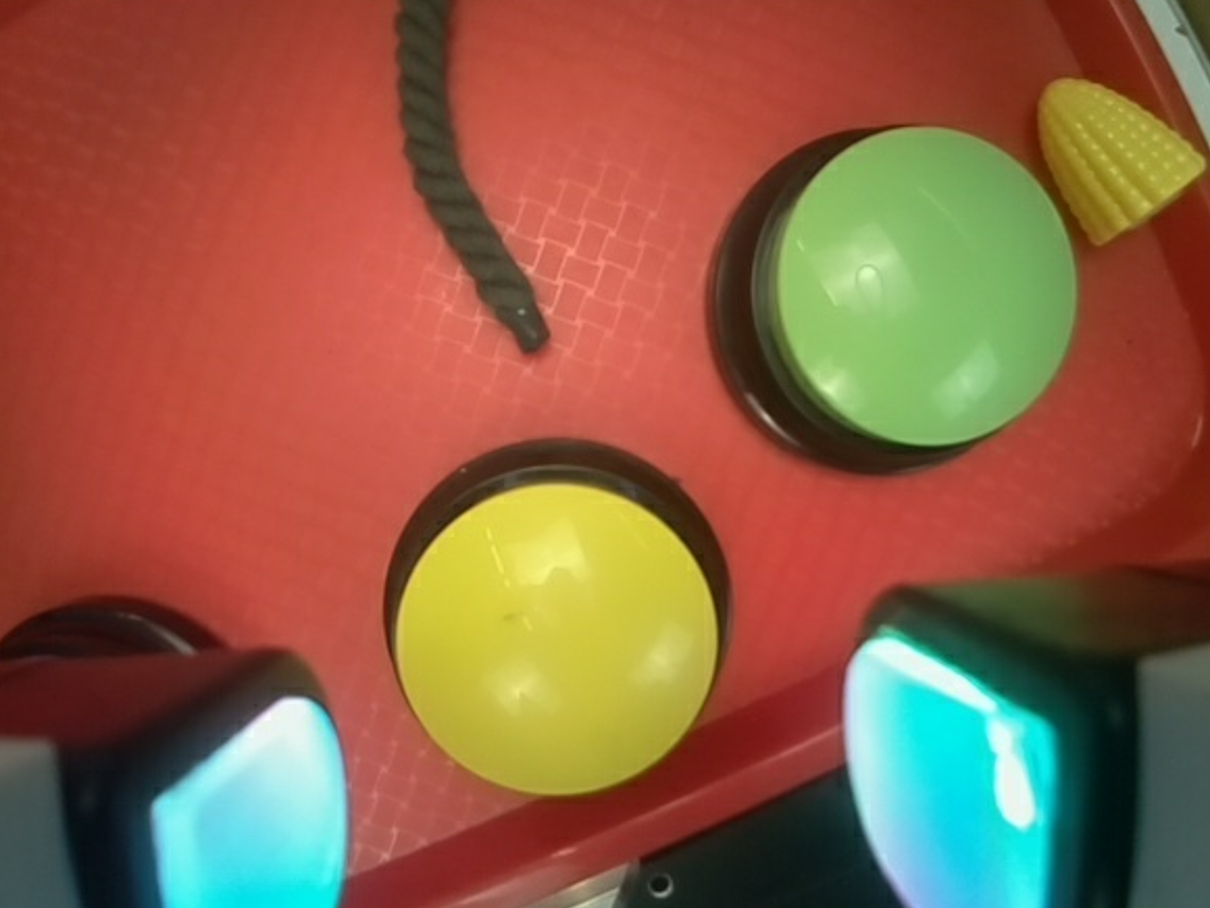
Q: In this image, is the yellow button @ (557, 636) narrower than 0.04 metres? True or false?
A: False
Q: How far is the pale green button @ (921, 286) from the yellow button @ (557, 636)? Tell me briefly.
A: It's about 0.11 metres.
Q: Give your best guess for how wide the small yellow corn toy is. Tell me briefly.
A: I'd say 0.03 metres.
